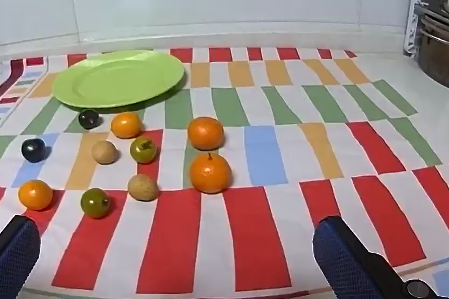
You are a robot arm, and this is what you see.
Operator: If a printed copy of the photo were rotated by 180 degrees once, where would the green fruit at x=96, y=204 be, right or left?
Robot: right
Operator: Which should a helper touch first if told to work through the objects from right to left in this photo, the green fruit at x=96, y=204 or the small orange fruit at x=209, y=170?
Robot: the small orange fruit
